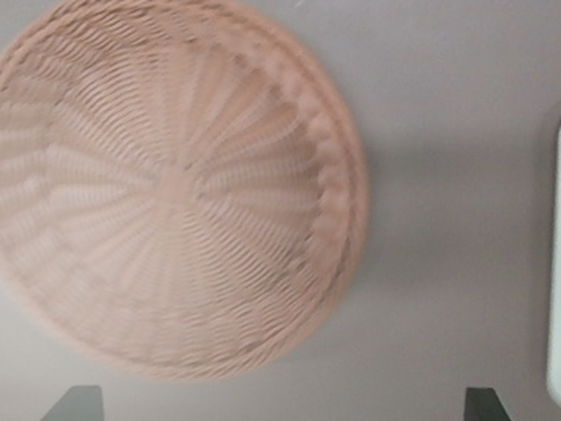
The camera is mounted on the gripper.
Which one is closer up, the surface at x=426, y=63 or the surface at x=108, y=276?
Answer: the surface at x=426, y=63
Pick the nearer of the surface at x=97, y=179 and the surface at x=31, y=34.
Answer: the surface at x=31, y=34
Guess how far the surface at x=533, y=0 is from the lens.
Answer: 42.6 cm
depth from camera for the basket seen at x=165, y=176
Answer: 48.9 cm
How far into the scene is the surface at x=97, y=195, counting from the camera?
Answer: 50.2 cm
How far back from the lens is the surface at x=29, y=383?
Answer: 57.2 cm
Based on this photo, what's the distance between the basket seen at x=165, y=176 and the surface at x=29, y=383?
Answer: 24.1 cm
